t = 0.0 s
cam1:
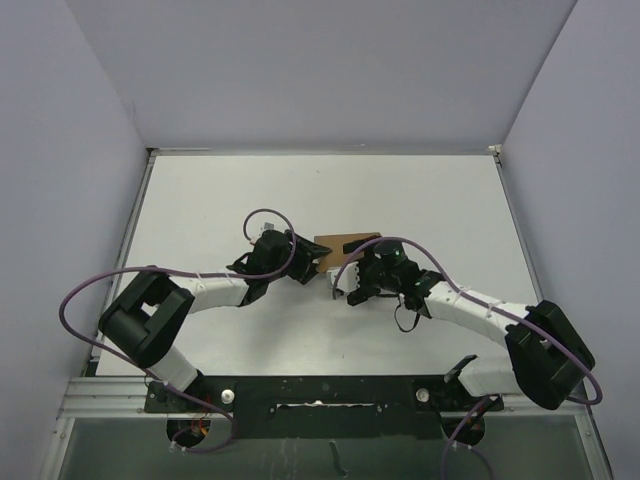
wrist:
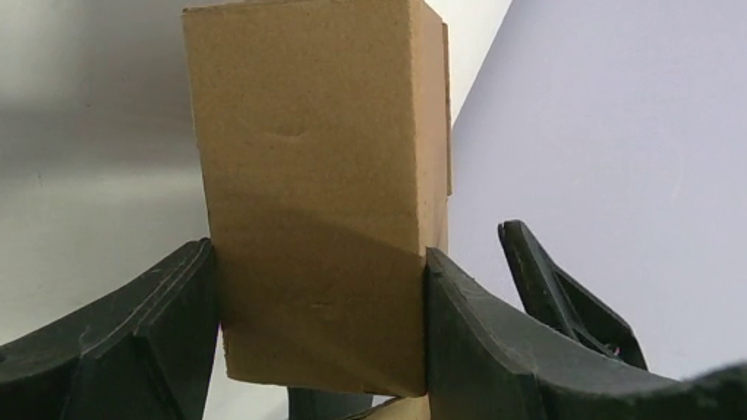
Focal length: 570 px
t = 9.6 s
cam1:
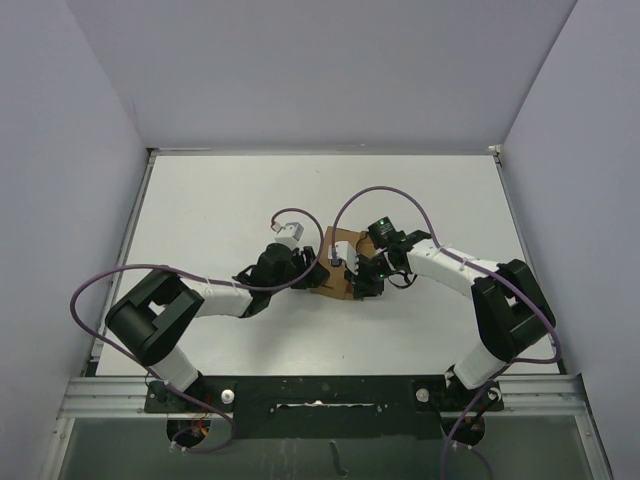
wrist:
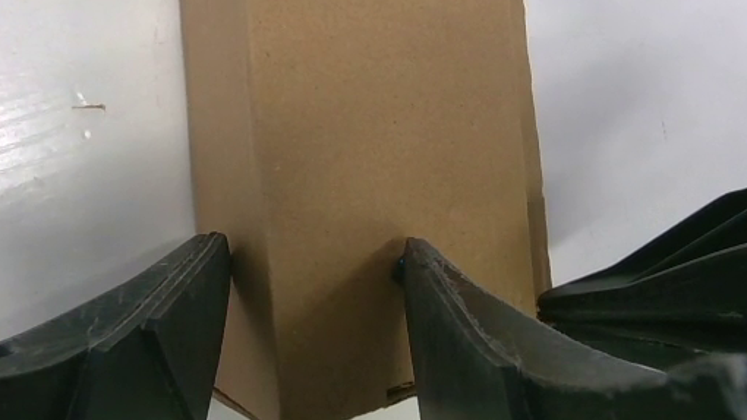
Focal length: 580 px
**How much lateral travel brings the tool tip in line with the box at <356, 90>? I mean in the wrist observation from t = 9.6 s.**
1.0 cm right.

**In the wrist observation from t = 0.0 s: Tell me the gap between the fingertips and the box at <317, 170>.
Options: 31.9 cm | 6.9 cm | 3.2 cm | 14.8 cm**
3.2 cm

